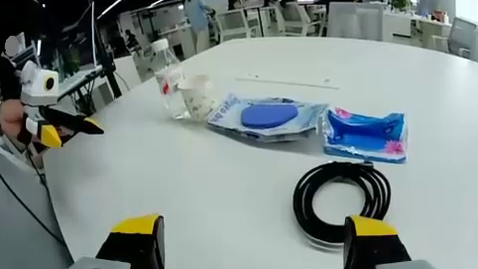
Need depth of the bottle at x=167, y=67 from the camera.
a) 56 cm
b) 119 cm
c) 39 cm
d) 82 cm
c
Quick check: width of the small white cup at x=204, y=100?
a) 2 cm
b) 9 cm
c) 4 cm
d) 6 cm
d
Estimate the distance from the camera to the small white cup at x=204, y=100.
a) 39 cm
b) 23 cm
a
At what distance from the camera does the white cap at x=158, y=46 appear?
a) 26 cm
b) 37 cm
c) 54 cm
b
